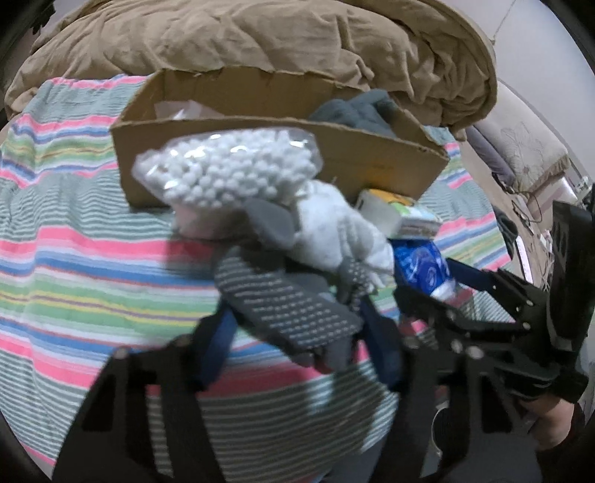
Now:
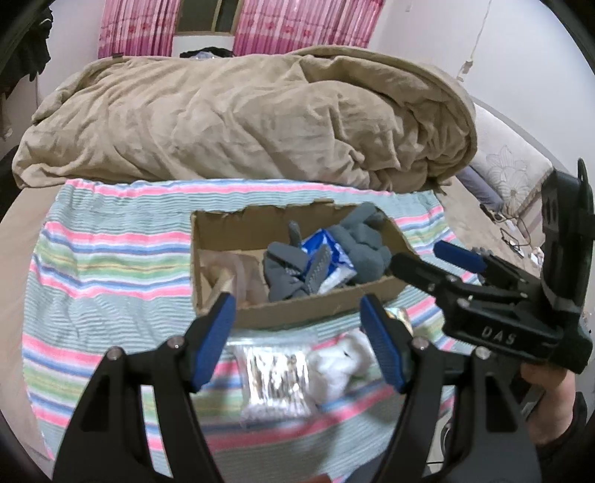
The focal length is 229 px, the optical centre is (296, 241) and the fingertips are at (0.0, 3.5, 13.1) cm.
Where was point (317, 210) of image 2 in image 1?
[313, 86]
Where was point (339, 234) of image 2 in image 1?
[340, 106]
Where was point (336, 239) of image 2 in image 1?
[336, 110]
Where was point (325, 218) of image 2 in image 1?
[324, 97]
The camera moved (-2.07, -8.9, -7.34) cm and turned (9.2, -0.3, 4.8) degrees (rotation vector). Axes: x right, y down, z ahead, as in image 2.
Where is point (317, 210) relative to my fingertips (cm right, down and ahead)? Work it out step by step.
Match in image 1: (313, 86)
Lens distortion: too large to triangulate
Estimated depth: about 28.8 cm
Right of the camera = (x - centre x) * depth / focal length = (317 - 296) * 28.8 / 229 = 2.6 cm
Down from the camera = (y - centre y) * depth / focal length = (210 - 241) * 28.8 / 229 = -3.9 cm
From the fingertips = (right, down, depth) - fingertips = (2.6, -3.9, 28.8) - (0.0, 3.5, 13.1) = (2.6, -7.4, 15.7) cm
Between the fingers? no
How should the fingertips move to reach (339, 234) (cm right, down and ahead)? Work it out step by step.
Match in image 1: (340, 106)
Lens distortion: too large to triangulate
Estimated depth: about 28.2 cm
Right of the camera = (x - centre x) * depth / focal length = (339 - 296) * 28.2 / 229 = 5.3 cm
Down from the camera = (y - centre y) * depth / focal length = (234 - 241) * 28.2 / 229 = -0.9 cm
From the fingertips = (right, down, depth) - fingertips = (5.3, -0.9, 28.2) - (0.0, 3.5, 13.1) = (5.3, -4.4, 15.1) cm
Between the fingers? no
